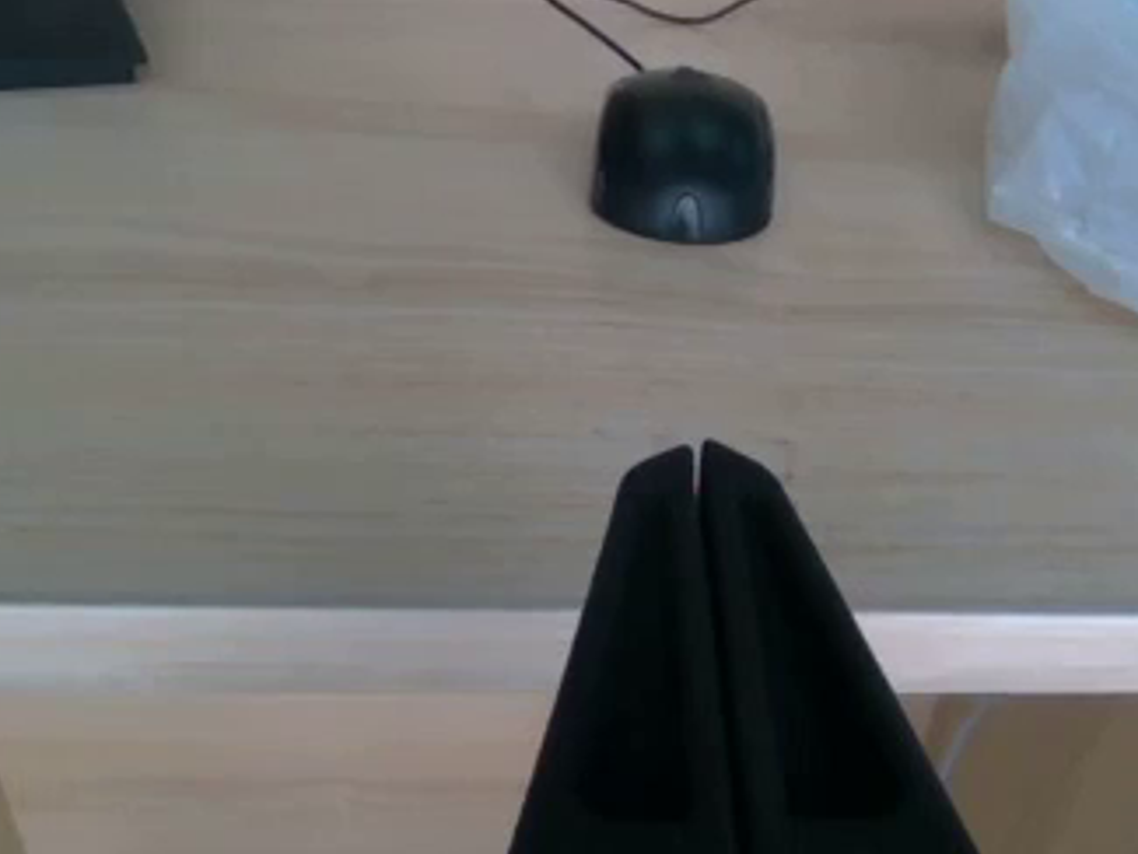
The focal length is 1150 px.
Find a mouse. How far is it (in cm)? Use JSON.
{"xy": [681, 169], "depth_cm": 31.8}
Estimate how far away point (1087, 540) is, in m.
0.21
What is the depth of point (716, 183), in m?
0.32
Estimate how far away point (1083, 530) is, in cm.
21.4
